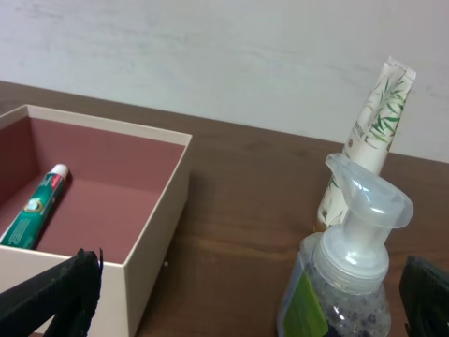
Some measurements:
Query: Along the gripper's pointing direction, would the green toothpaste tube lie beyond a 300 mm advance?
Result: nope
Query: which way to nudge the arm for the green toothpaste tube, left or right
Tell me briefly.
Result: The green toothpaste tube? left.
